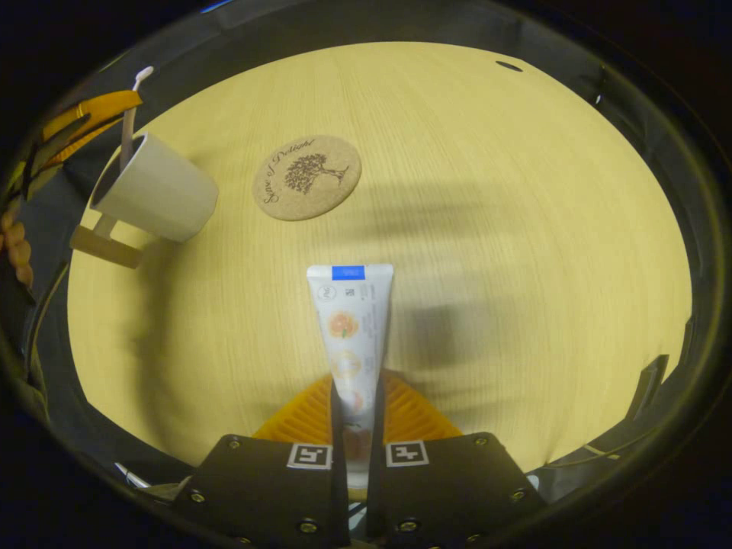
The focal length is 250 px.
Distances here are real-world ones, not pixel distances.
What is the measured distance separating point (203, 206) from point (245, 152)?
0.262 ft

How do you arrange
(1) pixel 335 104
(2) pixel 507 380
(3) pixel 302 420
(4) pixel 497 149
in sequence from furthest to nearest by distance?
(1) pixel 335 104 > (4) pixel 497 149 > (2) pixel 507 380 > (3) pixel 302 420

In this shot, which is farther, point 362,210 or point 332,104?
point 332,104

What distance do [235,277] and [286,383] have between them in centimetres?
9.7

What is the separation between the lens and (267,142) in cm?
19.5

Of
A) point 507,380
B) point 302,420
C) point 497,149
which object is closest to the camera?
point 302,420

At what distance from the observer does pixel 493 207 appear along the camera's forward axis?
0.154 meters

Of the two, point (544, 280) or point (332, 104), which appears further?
point (332, 104)

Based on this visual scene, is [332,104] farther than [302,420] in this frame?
Yes

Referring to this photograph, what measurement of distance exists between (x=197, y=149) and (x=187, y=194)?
0.148m

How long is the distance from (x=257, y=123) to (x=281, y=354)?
271mm

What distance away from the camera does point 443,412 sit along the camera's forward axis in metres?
0.129

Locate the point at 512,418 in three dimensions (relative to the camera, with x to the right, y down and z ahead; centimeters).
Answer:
(10.5, 11.4, 12.0)

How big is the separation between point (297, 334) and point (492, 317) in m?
0.127

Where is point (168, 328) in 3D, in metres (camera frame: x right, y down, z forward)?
(-0.183, 0.055, 0.166)

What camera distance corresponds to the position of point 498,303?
140 mm

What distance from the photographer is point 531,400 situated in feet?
0.398

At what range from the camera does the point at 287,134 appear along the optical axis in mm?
194

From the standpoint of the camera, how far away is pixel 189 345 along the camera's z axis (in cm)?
16.0

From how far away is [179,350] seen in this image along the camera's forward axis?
16.1 centimetres

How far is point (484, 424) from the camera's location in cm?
12.3

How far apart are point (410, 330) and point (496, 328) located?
0.057 meters

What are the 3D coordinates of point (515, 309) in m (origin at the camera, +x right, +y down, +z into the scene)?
(0.099, 0.025, 0.138)
